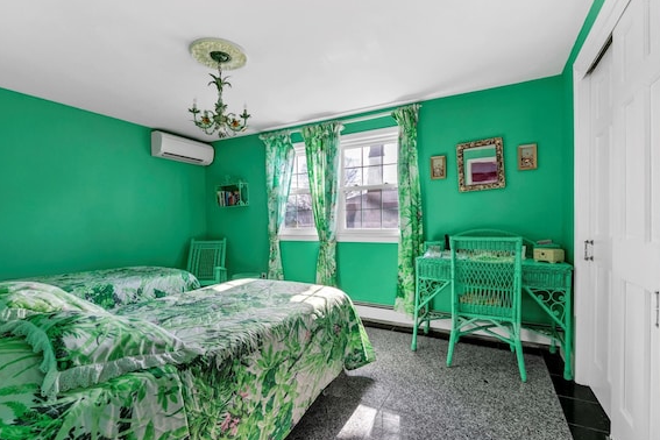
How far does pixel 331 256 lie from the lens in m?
3.54

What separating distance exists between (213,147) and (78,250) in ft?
7.32

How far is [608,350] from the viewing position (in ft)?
5.48

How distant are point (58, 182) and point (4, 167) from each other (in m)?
0.41

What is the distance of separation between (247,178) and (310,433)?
11.1 feet

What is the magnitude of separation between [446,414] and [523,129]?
8.24ft

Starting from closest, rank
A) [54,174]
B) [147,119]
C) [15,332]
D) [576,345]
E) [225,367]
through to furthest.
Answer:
1. [15,332]
2. [225,367]
3. [576,345]
4. [54,174]
5. [147,119]

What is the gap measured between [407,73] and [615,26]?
1.34 meters

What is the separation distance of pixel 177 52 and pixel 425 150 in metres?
2.46

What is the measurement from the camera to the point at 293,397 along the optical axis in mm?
1461

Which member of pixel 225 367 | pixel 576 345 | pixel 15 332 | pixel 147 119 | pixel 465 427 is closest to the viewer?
pixel 15 332

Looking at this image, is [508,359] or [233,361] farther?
[508,359]

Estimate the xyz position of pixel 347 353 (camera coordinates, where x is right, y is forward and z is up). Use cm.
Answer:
(12, 204, -93)

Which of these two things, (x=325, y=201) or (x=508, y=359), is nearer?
(x=508, y=359)

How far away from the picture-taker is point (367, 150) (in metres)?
3.55

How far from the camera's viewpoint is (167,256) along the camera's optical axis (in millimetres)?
3990

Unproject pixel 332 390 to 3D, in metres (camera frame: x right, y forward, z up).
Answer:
(0.01, 2.02, -1.19)

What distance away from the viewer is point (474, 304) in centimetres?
232

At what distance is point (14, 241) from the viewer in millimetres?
2674

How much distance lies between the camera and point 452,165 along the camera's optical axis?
3.04 metres

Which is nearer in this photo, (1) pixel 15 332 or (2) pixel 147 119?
(1) pixel 15 332

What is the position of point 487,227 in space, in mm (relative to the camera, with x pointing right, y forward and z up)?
(1547, 2893, -71)

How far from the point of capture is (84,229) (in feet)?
10.4
